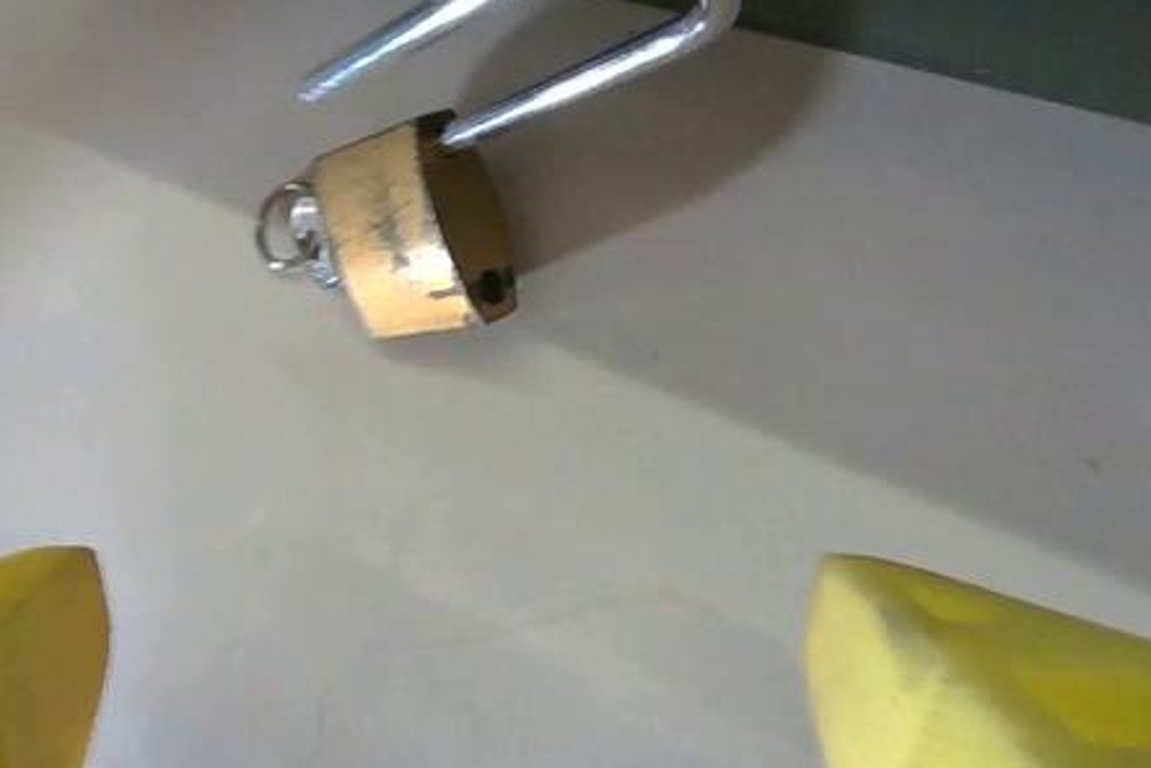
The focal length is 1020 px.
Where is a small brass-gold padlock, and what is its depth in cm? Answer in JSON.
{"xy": [395, 224], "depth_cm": 14.1}
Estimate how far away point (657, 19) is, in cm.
14.6
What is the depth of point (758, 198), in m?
0.138
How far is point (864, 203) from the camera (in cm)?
13.1
